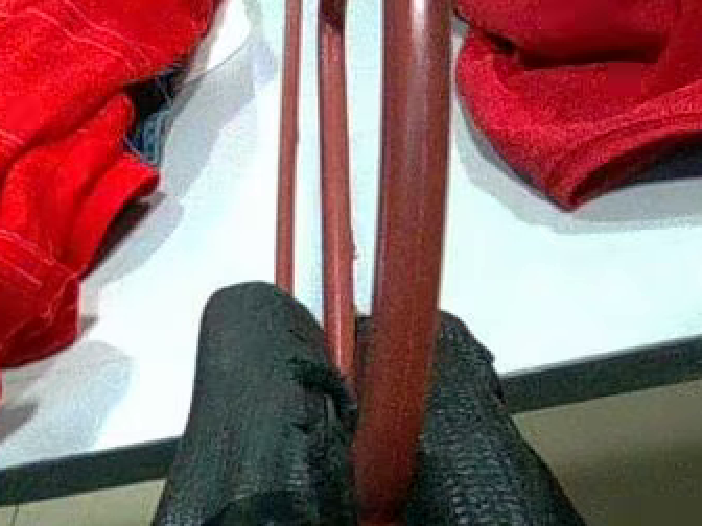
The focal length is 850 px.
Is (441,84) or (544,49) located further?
(544,49)

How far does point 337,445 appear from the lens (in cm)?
6.6

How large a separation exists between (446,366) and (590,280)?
189mm

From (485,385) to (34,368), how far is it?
231mm

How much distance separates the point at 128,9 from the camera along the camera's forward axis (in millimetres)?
405

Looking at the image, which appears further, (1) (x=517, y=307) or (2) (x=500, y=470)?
(1) (x=517, y=307)

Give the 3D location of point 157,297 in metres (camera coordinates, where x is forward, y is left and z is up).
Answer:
(0.294, 0.069, -0.012)

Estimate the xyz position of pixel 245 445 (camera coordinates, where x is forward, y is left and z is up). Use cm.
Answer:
(6.2, 0.8, -1.4)

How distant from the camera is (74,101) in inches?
13.65

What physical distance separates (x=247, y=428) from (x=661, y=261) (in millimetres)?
215

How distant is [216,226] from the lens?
32.7cm

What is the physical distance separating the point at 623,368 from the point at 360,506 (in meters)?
0.183

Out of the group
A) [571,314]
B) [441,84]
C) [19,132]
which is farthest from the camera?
[19,132]

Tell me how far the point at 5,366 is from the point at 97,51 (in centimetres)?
16.6

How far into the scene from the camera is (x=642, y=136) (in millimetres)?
274

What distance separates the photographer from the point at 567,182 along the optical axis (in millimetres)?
281

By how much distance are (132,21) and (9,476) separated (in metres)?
0.245

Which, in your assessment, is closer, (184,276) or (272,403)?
(272,403)

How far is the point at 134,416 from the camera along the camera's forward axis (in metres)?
0.245

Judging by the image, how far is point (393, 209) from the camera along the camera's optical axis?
0.057 m

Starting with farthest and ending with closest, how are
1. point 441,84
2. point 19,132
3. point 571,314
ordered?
point 19,132 > point 571,314 > point 441,84

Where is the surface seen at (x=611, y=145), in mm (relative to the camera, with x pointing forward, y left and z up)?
(278, -82, 38)

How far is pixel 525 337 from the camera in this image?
0.243 meters
